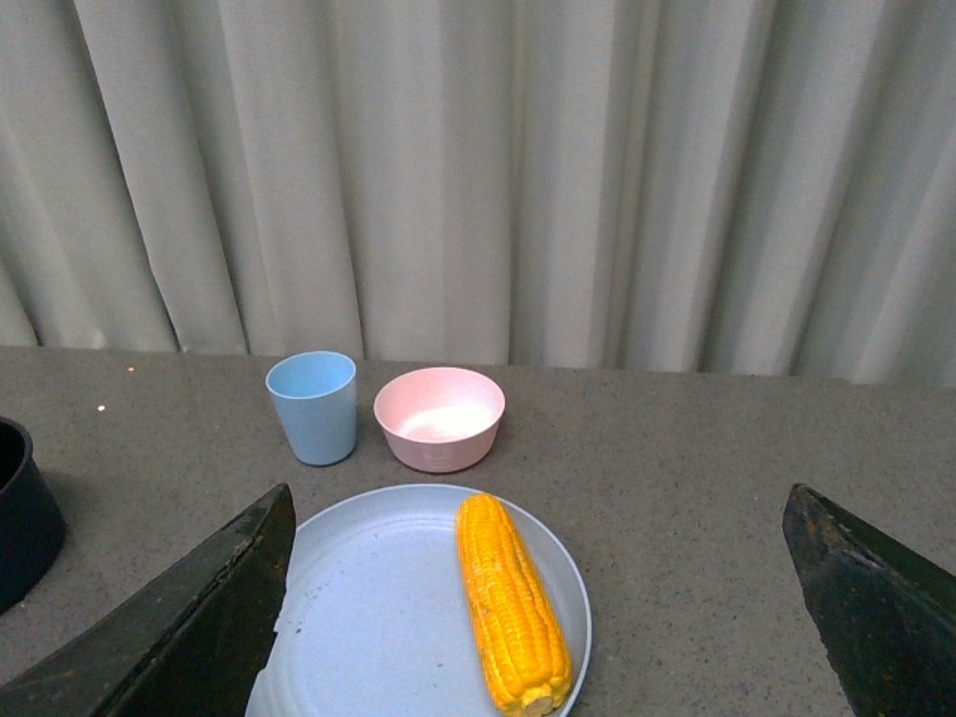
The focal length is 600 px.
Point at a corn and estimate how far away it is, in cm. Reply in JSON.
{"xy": [523, 649], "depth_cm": 33.0}
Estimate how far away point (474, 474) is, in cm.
53.0
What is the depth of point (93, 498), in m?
0.510
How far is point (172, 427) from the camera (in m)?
0.594
